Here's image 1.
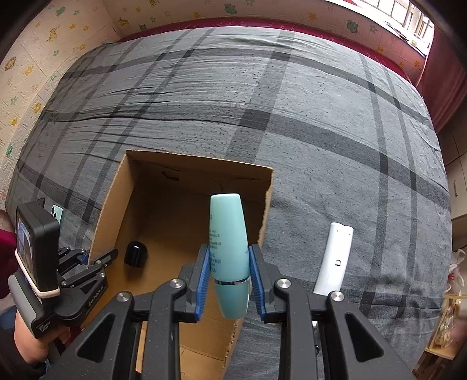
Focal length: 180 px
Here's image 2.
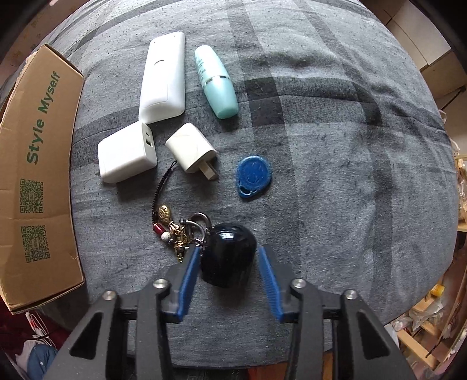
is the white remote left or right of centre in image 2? Left
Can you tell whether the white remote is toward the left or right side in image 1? Right
